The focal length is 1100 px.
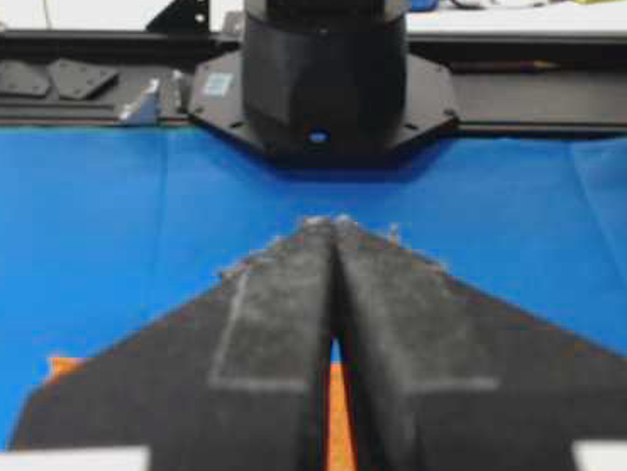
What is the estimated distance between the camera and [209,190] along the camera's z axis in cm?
73.8

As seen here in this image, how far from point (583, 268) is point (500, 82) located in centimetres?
27.4

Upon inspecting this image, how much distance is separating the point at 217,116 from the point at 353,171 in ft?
0.357

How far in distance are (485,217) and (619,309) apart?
116 millimetres

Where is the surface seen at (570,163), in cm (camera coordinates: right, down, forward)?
(18.2, -5.1, 78.3)

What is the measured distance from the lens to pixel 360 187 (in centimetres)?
74.7

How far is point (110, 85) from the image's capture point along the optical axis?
2.866 feet

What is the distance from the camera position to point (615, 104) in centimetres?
87.6

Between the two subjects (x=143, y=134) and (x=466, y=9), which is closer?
(x=143, y=134)

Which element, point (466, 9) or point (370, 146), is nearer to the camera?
point (370, 146)

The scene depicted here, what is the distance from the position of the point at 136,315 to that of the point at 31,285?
70 millimetres

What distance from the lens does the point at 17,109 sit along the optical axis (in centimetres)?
83.3

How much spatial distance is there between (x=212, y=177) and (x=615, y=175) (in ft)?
0.919

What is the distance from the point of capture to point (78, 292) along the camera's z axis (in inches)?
25.06

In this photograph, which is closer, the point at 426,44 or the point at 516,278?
the point at 516,278

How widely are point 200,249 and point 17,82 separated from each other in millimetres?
284

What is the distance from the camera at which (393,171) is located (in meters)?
0.764

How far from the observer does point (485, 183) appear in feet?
2.472

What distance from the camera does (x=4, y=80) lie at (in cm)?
87.3

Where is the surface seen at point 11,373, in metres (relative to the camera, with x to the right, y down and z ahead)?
(-0.158, 0.072, 0.573)

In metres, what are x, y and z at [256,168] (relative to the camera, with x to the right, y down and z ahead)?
(-0.039, -0.047, 0.764)
